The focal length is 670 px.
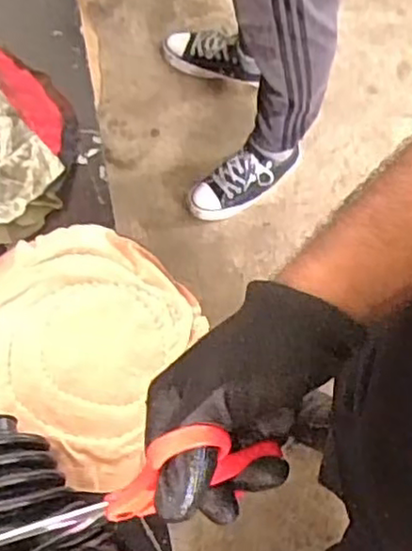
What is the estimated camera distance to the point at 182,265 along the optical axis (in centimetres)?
148.9

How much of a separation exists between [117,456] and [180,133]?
132.9 centimetres

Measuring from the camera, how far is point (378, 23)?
6.086ft

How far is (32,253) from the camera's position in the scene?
0.477 m

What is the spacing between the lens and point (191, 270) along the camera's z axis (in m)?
1.495

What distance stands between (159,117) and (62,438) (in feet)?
4.494

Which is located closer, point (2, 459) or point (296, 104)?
point (2, 459)

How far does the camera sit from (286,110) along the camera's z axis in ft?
4.592

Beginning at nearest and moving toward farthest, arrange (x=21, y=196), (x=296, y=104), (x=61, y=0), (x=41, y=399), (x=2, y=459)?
(x=2, y=459), (x=41, y=399), (x=21, y=196), (x=61, y=0), (x=296, y=104)

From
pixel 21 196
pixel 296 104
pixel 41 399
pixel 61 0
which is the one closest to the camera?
pixel 41 399

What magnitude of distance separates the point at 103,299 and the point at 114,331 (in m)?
0.024

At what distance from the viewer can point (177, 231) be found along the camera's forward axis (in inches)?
59.02

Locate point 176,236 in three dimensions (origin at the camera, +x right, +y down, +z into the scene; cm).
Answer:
(-6.3, -7.6, 149.7)

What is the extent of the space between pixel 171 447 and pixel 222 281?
1237 millimetres

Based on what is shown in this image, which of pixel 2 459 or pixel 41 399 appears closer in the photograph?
pixel 2 459

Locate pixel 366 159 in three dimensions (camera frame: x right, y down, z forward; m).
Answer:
(0.404, -0.279, 1.730)

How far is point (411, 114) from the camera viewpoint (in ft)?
5.863

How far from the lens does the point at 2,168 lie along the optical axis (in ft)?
1.648

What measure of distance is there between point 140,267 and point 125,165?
1196mm

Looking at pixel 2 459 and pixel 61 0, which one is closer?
pixel 2 459

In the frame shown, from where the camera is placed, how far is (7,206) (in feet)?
1.598

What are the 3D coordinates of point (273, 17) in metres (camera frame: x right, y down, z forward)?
(0.115, -0.421, 1.207)

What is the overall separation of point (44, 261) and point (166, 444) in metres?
0.235
